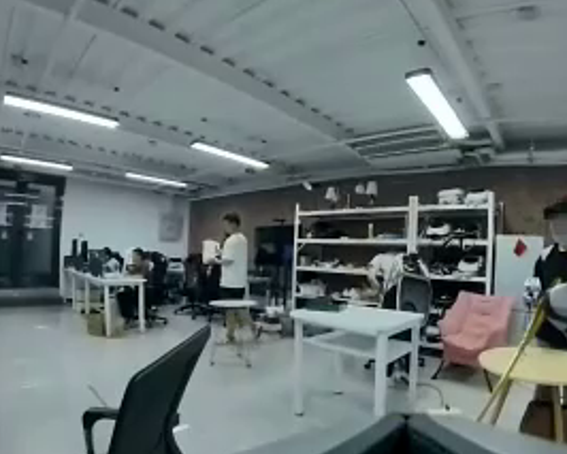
[request] Taking depth into account, what's the distance between the point at (346, 218) and the point at (555, 357) (centimetres)?
[reply] Approximately 376cm
[request] Which is further off, the point at (555, 357) or the point at (203, 363)?
[reply] The point at (203, 363)
[request] dist the point at (128, 84) to the point at (203, 363) (centimetres)?
[reply] Approximately 311cm
[request] Give me the difference in range between the point at (374, 122) and the point at (101, 376), the first being farther. (in centimetres)
[reply] Approximately 105cm
